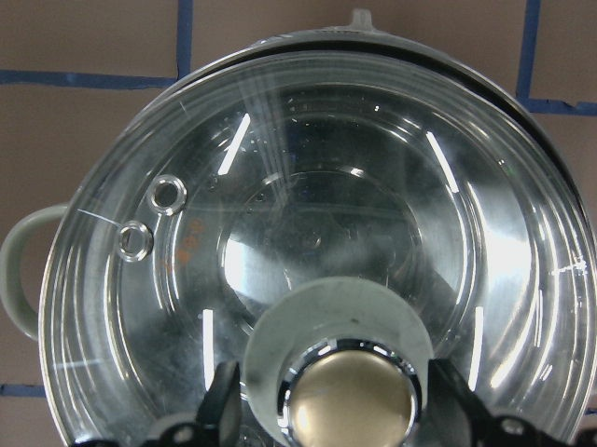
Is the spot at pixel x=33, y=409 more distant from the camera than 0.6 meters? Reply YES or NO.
NO
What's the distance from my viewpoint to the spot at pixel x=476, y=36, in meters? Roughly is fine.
Around 0.30 meters.
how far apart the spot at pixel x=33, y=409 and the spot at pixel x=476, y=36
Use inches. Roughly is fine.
17 inches or so.
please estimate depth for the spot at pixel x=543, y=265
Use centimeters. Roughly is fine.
Looks like 19 centimeters.
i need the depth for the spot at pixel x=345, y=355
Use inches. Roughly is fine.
The depth is 5 inches.
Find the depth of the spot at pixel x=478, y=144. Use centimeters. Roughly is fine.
Roughly 18 centimeters.
